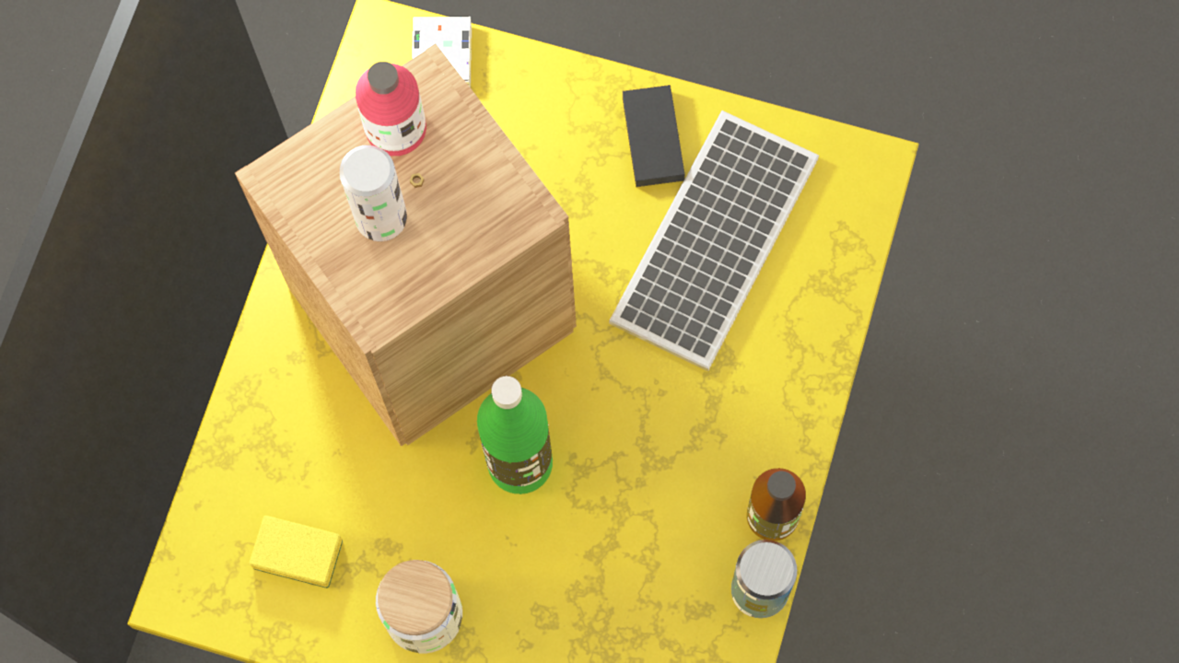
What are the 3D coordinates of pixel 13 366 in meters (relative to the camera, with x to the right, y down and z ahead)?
(-0.649, 0.040, 2.434)

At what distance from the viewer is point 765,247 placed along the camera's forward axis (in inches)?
101.00

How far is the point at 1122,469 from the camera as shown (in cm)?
329.7

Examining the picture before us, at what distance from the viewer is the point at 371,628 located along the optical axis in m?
2.45

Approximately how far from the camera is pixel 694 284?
255.1 centimetres

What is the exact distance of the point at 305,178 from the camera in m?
2.22

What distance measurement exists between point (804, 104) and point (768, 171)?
0.92m

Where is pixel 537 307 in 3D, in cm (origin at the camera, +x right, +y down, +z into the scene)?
(-5.7, -2.7, 238.1)

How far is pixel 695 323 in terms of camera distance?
8.316ft

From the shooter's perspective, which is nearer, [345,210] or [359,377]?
[345,210]

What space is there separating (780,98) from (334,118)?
1384mm

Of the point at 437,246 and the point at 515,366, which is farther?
the point at 515,366

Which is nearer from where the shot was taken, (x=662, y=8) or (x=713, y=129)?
(x=713, y=129)

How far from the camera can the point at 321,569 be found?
244.1cm

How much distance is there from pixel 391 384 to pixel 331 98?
0.51m

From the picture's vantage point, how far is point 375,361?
7.204 feet

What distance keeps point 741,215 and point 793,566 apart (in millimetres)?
459

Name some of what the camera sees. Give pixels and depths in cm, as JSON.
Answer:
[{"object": "bottle", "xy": [515, 437], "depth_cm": 229.6}, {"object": "keyboard", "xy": [714, 240], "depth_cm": 256.9}]
